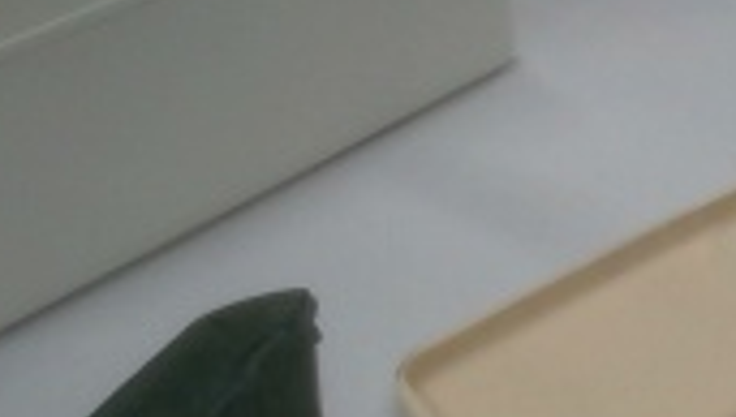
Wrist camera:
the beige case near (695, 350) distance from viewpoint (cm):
26
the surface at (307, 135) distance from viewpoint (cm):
39
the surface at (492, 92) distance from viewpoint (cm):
42
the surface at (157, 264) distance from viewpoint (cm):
38
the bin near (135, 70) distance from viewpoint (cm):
34
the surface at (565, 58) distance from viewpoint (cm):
43
